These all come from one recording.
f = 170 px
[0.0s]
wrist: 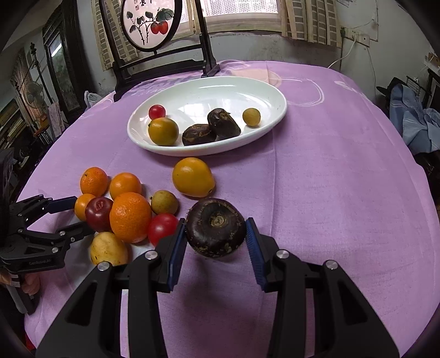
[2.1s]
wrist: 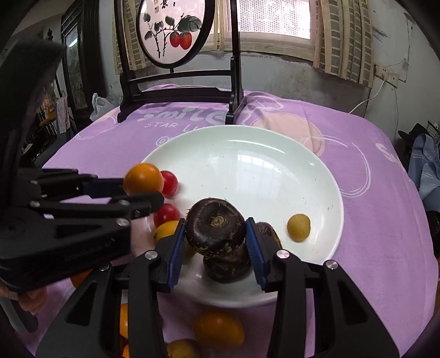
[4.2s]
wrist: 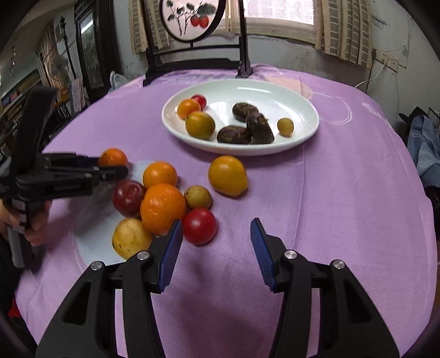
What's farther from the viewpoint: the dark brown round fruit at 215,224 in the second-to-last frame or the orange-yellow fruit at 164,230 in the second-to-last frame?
orange-yellow fruit

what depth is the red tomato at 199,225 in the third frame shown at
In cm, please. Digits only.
13.1

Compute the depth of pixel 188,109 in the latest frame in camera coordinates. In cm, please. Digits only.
24.7

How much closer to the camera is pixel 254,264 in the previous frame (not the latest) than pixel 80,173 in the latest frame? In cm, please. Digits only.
3.2

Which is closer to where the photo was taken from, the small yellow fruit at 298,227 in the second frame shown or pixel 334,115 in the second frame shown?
small yellow fruit at 298,227 in the second frame shown

